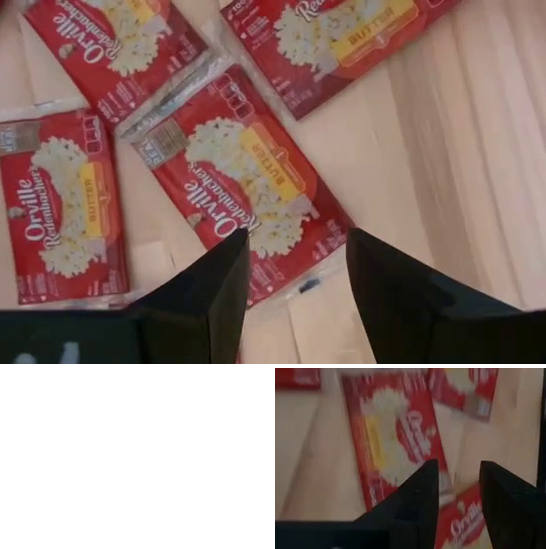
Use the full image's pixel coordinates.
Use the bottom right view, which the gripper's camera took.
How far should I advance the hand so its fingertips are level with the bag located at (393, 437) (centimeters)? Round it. Roughly 19 centimeters ahead of the tips.
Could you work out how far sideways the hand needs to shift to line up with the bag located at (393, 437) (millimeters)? Estimate: 63 millimeters left.
